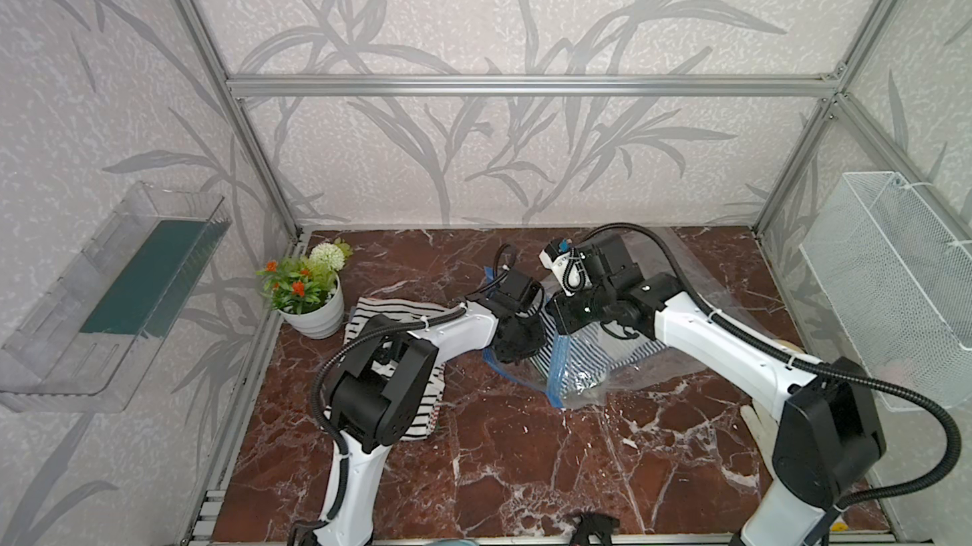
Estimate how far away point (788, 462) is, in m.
0.490
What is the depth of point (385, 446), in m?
0.547
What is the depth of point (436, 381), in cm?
90.7
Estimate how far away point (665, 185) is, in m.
1.191
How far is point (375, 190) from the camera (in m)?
1.185
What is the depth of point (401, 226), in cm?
126.1
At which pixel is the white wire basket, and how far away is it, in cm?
(918, 310), 65.6 cm
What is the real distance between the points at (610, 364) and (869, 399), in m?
0.514
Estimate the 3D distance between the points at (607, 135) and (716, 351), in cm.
65.9
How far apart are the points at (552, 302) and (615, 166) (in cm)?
51.4
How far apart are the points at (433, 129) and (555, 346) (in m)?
0.545
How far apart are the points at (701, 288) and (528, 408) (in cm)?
49.5
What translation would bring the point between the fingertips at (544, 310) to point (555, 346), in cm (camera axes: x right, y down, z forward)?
1.6, 6.1, -2.8
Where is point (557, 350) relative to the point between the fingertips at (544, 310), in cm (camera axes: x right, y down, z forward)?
1.9, 6.7, -3.2
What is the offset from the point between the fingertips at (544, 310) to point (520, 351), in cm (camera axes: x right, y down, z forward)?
-4.3, 7.7, 2.4
